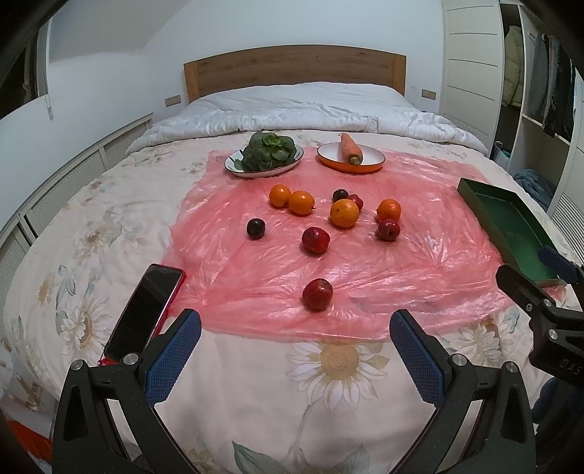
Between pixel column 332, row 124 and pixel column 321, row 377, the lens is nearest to pixel column 321, row 377.
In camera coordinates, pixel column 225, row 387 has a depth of 18 cm.
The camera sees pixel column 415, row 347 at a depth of 8 cm.
